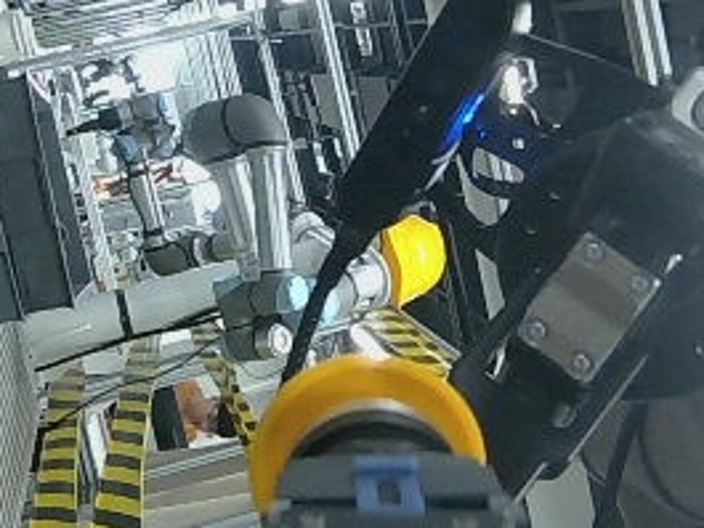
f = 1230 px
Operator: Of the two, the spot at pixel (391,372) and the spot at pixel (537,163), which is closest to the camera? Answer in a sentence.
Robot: That's the spot at pixel (391,372).
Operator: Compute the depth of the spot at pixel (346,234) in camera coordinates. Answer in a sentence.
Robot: That's 38.9 cm.
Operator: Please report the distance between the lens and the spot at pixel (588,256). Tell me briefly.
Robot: Depth: 28.2 cm.
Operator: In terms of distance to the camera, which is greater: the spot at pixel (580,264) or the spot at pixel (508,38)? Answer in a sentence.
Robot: The spot at pixel (508,38) sits farther back.
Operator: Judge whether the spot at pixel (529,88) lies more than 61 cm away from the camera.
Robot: no
